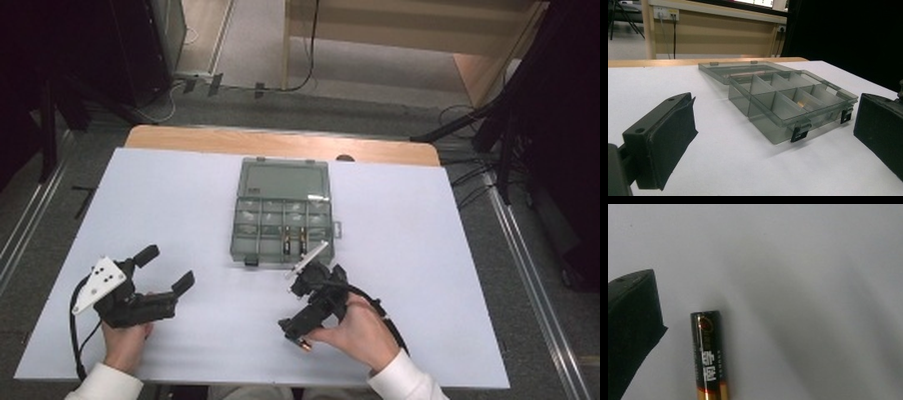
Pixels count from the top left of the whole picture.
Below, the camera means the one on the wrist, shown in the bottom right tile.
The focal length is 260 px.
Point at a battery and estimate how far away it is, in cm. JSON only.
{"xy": [711, 363], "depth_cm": 11.9}
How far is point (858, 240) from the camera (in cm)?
12.8
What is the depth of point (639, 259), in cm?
14.0
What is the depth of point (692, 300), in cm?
13.6
